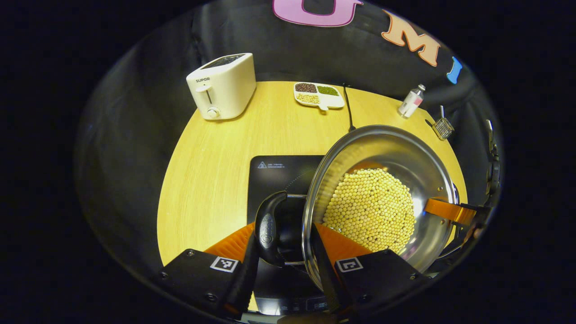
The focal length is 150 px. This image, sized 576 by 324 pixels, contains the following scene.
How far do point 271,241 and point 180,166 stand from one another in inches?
10.95

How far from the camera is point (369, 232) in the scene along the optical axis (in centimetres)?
15.9

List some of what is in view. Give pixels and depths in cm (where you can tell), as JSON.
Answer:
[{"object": "cord", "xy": [348, 105]}, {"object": "toaster", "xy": [222, 85], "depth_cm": 22.9}, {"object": "pot", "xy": [382, 198], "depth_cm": 18.5}, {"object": "divided dish", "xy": [318, 93], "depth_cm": 39.8}, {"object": "induction cooktop", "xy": [279, 180], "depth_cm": 20.7}]

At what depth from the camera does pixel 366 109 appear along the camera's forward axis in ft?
1.32

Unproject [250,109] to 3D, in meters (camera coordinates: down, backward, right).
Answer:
(-0.170, -0.360, -0.102)

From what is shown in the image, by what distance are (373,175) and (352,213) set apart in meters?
0.08

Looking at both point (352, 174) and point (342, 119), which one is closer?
point (352, 174)

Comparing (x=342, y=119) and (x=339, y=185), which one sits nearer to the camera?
(x=339, y=185)

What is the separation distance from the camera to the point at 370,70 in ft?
1.24

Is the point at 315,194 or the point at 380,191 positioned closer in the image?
the point at 315,194

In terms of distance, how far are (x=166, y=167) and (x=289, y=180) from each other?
1.020 ft

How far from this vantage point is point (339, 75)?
1.375 ft

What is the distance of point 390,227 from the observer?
0.520 feet

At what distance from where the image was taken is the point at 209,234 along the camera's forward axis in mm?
195

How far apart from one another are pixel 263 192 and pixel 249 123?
217 mm

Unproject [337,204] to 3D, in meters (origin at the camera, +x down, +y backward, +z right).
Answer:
(0.065, -0.185, 0.069)

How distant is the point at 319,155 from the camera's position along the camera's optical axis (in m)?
0.23

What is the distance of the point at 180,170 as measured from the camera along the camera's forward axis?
250 mm
